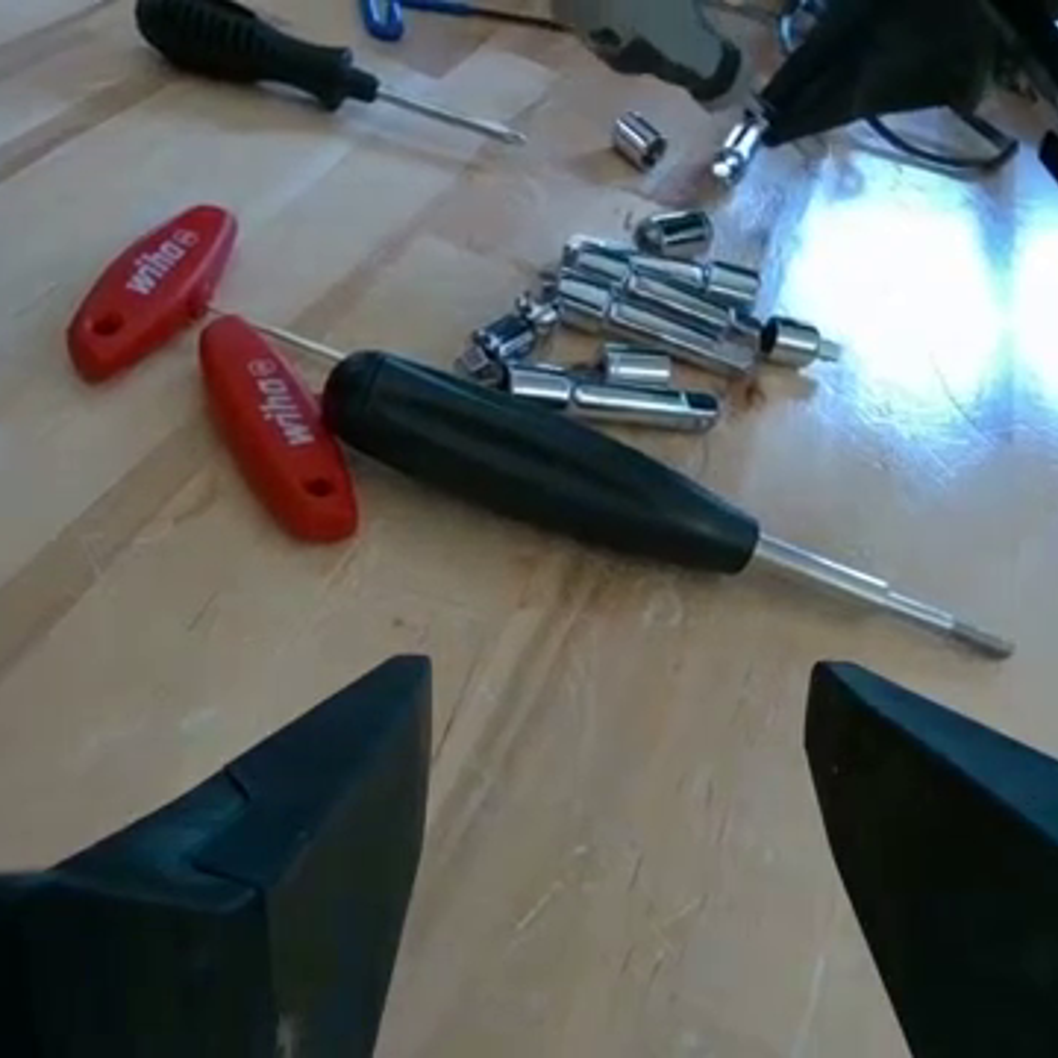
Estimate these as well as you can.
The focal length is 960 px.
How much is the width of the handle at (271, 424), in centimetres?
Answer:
2.5 cm.
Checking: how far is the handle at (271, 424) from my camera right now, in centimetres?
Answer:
24.1 cm.
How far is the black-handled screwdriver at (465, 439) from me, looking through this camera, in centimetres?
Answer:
24.3 cm.
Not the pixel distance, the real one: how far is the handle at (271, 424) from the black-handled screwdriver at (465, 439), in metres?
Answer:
0.049 m.
